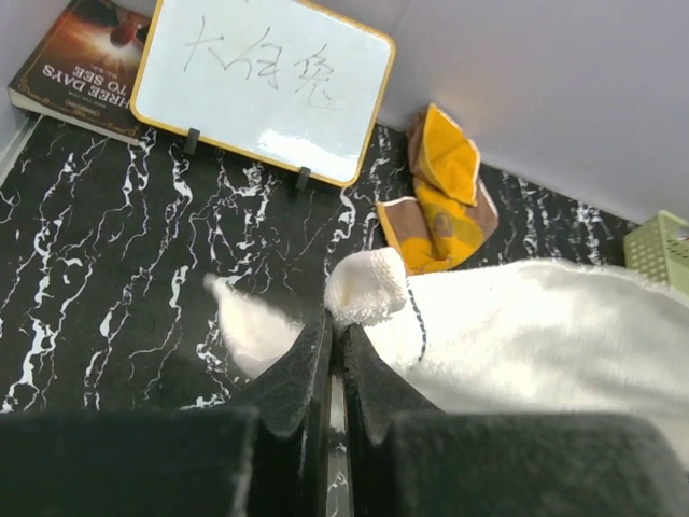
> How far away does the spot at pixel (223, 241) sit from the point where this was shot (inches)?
Approximately 22.2 inches.
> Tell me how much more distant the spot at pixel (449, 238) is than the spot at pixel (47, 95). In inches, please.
Approximately 4.6 inches.
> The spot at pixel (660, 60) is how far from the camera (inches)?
Approximately 24.5 inches.
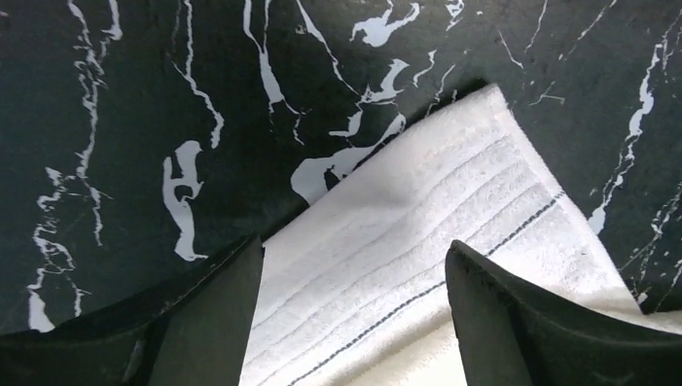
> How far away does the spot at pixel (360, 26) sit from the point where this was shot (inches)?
Approximately 5.3 inches.
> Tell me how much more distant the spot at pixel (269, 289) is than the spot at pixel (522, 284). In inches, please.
Approximately 3.2 inches.
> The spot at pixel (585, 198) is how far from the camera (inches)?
Approximately 7.1 inches.
